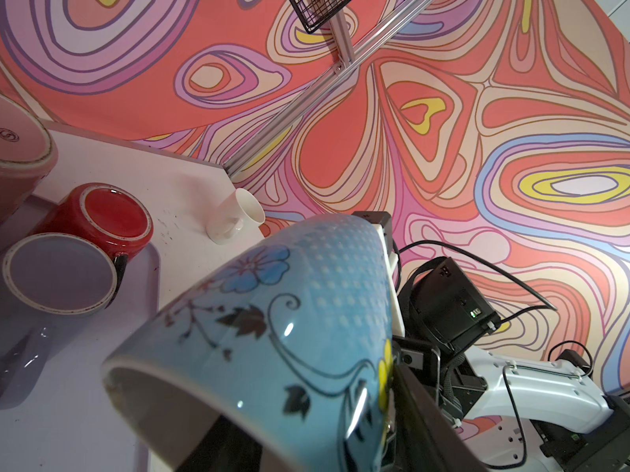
[request] If you rotated this photo by 180 degrees, would the grey-purple mug at (25, 303) be the higher of the two, compared with the red mug at (100, 213)? Return JSON.
[reply] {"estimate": "yes"}
[request] From the camera's view, which side of the gripper is the red mug at (100, 213) on, right or left? Return JSON.
[reply] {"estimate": "left"}
